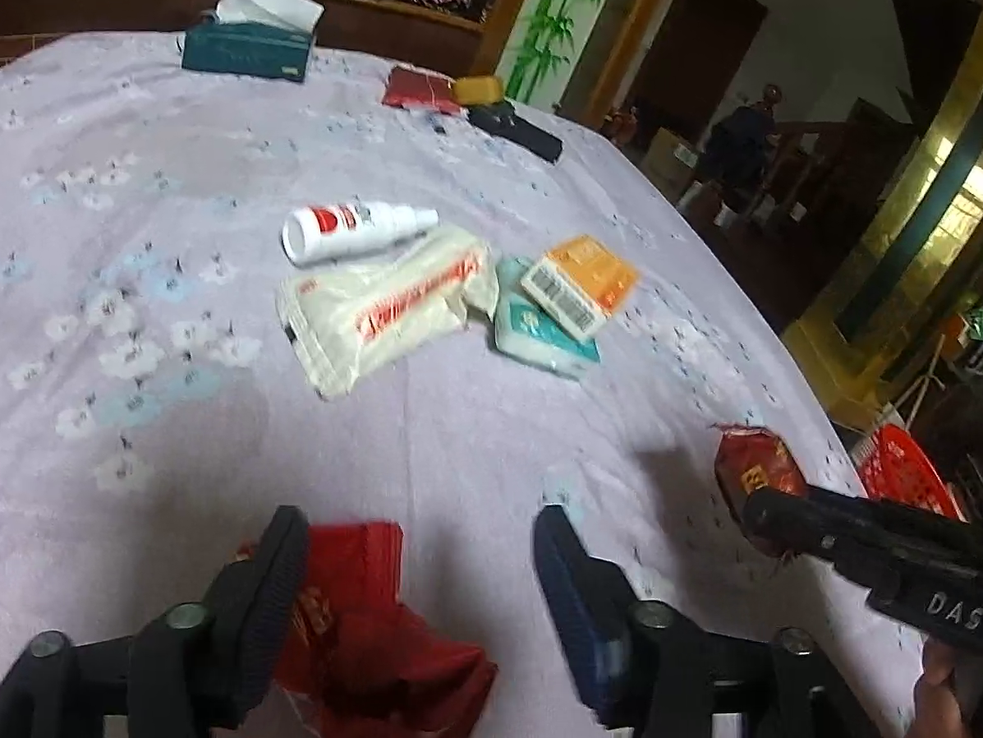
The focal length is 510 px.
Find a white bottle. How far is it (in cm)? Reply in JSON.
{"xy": [317, 233], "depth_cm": 24.1}
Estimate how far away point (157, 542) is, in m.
0.141
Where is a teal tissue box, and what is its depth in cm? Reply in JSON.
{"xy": [244, 48], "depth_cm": 42.9}
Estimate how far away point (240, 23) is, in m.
0.429
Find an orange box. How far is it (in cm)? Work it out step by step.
Pixel: (577, 282)
Edges: (546, 253), (614, 312)
Size in the image = sqrt((614 - 546)^2 + (312 - 253)^2) = 90 px
True size: about 4.4 cm
Depth = focal length * true size / size in the image = 510 * 4.4 / 90 = 24.9 cm
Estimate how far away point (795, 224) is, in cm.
245.6
